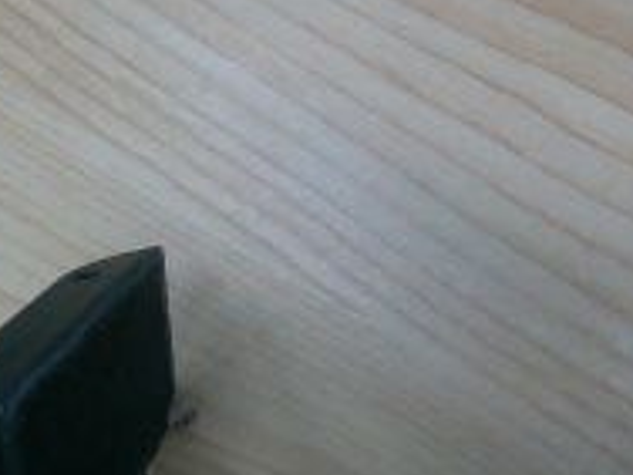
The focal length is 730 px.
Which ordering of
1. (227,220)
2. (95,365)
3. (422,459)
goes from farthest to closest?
(227,220) → (422,459) → (95,365)

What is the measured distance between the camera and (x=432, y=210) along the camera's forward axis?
116 millimetres

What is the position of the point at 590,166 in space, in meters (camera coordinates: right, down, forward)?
(0.045, -0.012, 0.117)

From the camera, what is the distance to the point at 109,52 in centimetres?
13.9

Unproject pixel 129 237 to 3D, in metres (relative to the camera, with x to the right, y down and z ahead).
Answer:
(-0.029, 0.000, 0.120)

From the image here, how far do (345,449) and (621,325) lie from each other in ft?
0.15

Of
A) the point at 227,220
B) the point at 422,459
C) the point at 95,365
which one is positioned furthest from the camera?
the point at 227,220

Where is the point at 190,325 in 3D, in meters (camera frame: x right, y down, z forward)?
(-0.019, 0.013, 0.112)

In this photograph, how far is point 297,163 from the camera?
4.85 inches

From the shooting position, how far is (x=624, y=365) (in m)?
0.10

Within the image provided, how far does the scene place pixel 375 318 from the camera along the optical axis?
0.357 feet

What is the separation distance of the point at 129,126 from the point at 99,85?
1.1 cm

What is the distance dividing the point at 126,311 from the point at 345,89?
64 mm

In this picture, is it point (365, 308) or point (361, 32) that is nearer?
point (365, 308)

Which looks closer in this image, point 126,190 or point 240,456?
point 240,456

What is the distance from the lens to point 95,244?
0.12 m

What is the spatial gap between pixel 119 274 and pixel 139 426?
0.02 meters

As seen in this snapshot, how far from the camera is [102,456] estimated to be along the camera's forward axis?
0.08 metres

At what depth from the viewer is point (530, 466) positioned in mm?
97

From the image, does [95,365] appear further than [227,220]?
No

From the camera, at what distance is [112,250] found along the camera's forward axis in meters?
0.12

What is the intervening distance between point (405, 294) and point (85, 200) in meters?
0.06

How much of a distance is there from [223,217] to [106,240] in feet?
0.06
